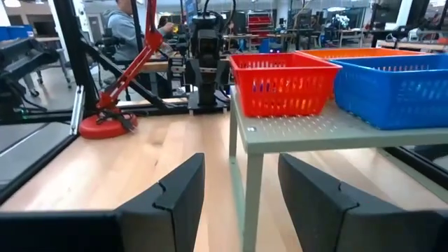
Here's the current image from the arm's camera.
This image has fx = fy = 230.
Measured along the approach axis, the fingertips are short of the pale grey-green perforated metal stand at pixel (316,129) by 11.4 cm.
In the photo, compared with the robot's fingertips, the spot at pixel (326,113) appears higher.
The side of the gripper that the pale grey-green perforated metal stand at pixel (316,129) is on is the right.
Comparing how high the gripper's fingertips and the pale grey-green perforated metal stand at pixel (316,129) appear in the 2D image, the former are lower.
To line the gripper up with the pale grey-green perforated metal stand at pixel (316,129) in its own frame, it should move 8.2 cm to the right and 2.7 cm down.
